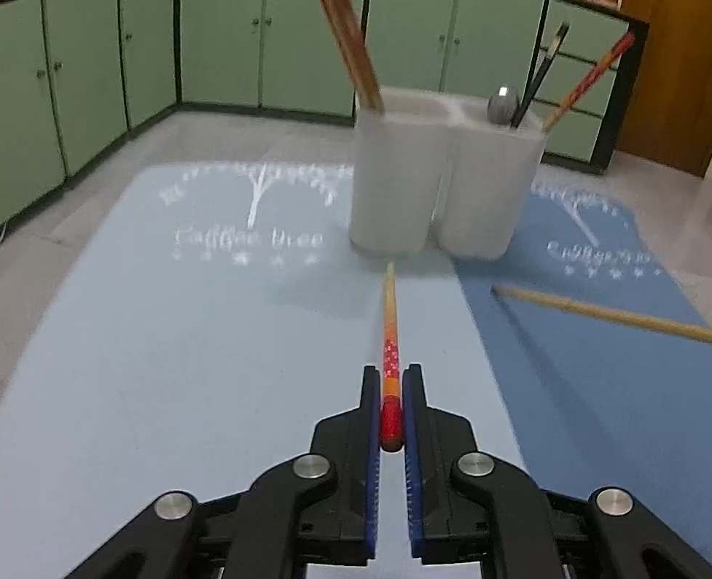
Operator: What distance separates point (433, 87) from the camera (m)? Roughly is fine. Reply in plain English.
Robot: The depth is 1.75 metres.
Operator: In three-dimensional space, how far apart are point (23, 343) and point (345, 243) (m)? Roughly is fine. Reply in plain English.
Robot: ~0.97 metres
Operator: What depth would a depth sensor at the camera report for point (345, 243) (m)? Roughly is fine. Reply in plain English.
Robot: 0.38 metres, roughly.
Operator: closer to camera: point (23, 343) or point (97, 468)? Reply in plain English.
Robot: I'd say point (97, 468).
